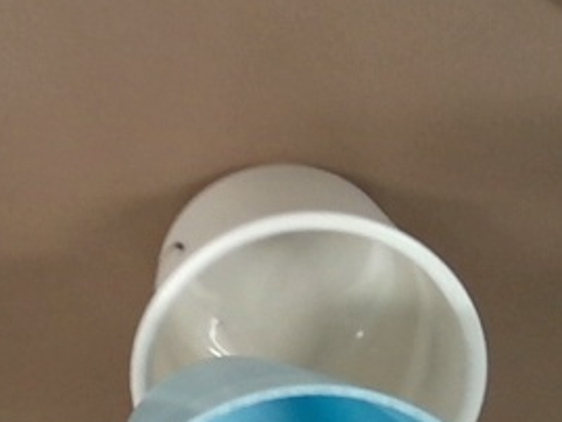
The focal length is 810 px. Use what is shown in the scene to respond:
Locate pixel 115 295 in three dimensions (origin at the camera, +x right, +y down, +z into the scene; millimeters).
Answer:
(-61, 31, 293)

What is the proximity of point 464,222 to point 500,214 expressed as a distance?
0.041ft

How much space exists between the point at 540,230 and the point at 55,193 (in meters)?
0.172

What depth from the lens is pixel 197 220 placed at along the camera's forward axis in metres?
0.251

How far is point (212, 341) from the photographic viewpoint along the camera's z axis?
0.289m

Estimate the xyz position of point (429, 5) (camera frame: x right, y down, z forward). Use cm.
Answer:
(4.7, -6.7, 27.8)

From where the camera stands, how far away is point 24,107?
0.273 meters

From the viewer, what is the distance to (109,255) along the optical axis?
0.949 ft

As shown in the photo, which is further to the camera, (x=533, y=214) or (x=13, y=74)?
(x=533, y=214)

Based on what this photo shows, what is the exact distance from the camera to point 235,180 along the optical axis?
27.5 cm

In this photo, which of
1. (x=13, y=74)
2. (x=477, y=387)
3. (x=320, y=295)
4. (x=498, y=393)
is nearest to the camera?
(x=477, y=387)

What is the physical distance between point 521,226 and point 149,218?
0.131m

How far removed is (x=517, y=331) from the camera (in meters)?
0.312

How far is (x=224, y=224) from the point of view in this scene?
220 mm

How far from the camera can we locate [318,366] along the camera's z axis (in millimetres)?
297

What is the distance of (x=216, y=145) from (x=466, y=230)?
0.308ft

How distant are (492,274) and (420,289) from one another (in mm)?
46

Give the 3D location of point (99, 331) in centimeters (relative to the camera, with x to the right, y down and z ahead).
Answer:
(-6.8, 4.5, 29.6)

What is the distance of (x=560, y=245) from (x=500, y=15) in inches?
3.31

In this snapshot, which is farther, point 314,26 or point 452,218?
point 452,218

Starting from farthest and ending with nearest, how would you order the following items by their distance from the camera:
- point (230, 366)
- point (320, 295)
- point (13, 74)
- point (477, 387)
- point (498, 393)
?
point (498, 393), point (320, 295), point (13, 74), point (477, 387), point (230, 366)

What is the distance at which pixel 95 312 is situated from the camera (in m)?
0.294

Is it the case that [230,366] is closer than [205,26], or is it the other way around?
[230,366]
